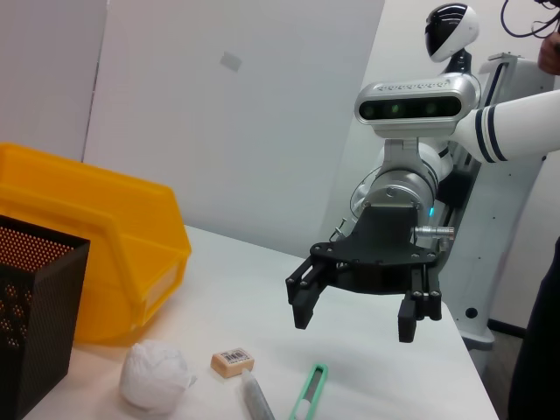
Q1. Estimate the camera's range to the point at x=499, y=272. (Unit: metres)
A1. 2.049 metres

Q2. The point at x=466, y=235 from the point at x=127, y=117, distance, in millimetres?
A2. 1544 millimetres

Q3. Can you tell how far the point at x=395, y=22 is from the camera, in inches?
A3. 97.8 inches

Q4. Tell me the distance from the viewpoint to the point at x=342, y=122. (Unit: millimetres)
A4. 840 millimetres

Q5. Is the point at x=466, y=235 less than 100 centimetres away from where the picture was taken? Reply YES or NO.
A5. NO

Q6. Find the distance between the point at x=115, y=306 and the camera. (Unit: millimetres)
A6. 438 millimetres

